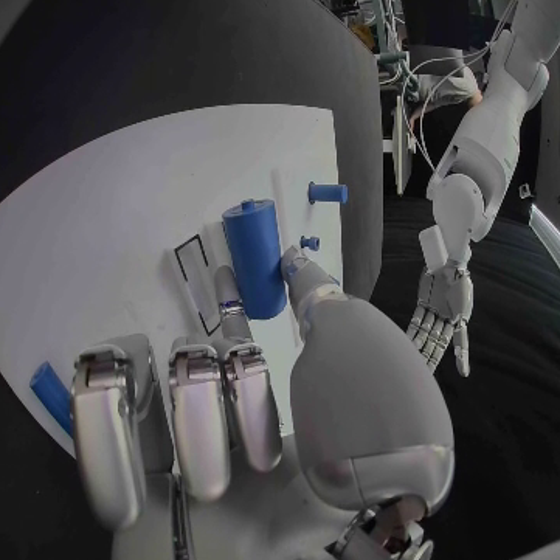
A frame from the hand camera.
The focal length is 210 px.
Q1. Could you work out the distance between pixel (172, 324) and pixel (393, 115)?
A. 47.5 centimetres
B. 195.1 centimetres
C. 395.2 centimetres
D. 96.3 centimetres
A1. B

Q2. How far back from pixel (174, 225) is pixel (224, 149) along the optical axis?
A. 2.3 centimetres
B. 0.8 centimetres
C. 1.3 centimetres
D. 0.4 centimetres
A2. A

Q3. what is distance of pixel (452, 247) to the camera
A. 106.6 centimetres
B. 225.1 centimetres
C. 50.5 centimetres
D. 23.9 centimetres
A3. D

Q4. How far does the camera sit from pixel (172, 324)?
A. 1.4 centimetres
B. 13.1 centimetres
C. 6.2 centimetres
D. 3.0 centimetres
A4. B

Q5. I'd like to know the distance between pixel (452, 247) and pixel (233, 159).
A. 60.9 centimetres
B. 29.6 centimetres
A5. B

Q6. Which of pixel (233, 159) and pixel (393, 115) is the camera farther from?
A. pixel (233, 159)
B. pixel (393, 115)
A6. B

Q7. From this vantage point, how far off is pixel (129, 256)?
A. 10.4 centimetres
B. 6.7 centimetres
A7. A

